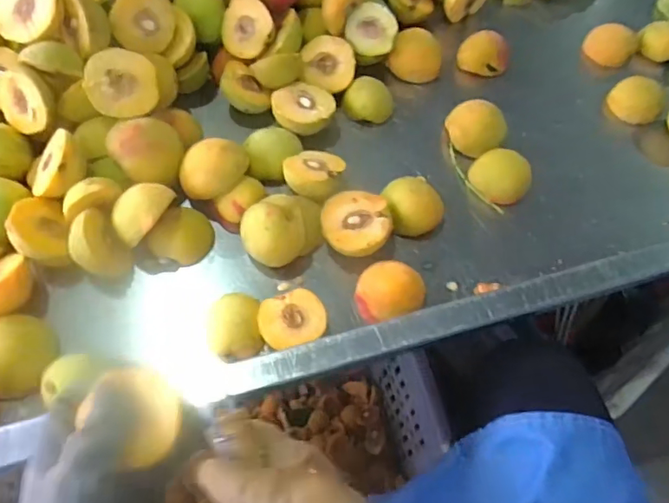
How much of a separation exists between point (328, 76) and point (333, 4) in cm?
7.3

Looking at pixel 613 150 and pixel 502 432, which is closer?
pixel 502 432

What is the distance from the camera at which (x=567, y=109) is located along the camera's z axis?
0.62 m

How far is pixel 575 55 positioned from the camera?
2.227ft

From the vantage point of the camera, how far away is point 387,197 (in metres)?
0.51

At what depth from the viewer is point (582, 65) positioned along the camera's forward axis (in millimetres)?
664

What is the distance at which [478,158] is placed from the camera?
1.826 feet

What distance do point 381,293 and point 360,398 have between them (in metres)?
0.36

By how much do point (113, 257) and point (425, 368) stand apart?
33.8 cm

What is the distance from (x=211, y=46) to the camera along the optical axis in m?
0.59

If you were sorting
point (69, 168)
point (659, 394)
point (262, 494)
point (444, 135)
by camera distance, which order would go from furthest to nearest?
point (659, 394), point (444, 135), point (69, 168), point (262, 494)

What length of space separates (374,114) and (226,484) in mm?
412

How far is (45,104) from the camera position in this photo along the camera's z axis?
48.0 centimetres

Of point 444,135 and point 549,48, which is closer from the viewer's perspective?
point 444,135

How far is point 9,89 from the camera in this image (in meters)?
0.49

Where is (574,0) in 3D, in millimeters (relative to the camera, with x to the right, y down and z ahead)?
(335, -351, 738)

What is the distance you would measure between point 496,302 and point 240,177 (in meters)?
0.26

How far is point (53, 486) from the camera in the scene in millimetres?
269

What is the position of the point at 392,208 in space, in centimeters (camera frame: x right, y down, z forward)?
(5.5, -4.1, 50.5)

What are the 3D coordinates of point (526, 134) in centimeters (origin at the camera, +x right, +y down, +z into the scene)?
(21.7, -13.2, 59.6)

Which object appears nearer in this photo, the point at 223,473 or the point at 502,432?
the point at 223,473

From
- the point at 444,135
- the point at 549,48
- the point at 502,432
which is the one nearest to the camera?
the point at 502,432

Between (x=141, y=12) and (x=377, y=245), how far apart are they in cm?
32.6
